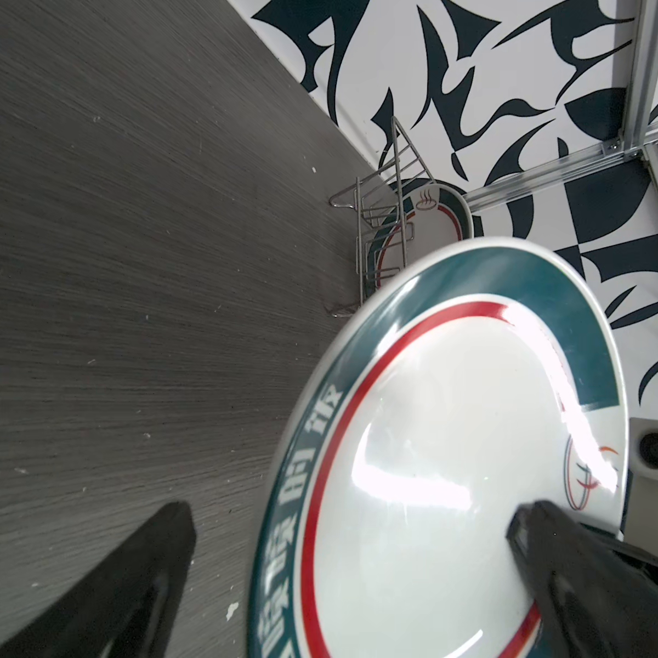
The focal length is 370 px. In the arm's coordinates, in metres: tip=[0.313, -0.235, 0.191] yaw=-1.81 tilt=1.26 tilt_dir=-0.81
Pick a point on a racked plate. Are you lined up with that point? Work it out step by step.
Racked plate: pixel (460, 414)
Spot straight below the gripper: (310, 527)
Offset right in the image ~ 0.047 m
Offset up in the image ~ 0.033 m
Image right, in the arm's axes = (cos(yaw), sin(yaw)) = (cos(-1.81), sin(-1.81)) = (-0.237, -0.972)
Image up, in the arm's axes = (-sin(yaw), cos(yaw)) = (0.972, -0.237)
Move = offset right * image right + offset up * image up = 0.047 * (-0.237, -0.972) + 0.033 * (0.972, -0.237) = (0.021, -0.054) m
Goal = tip + move = (0.313, -0.235) + (0.021, -0.054) = (0.334, -0.289) m
Length of the move = sqrt(0.021**2 + (-0.054)**2) = 0.058 m
Lined up (within 0.02 m)? 0.058 >= 0.02, so no
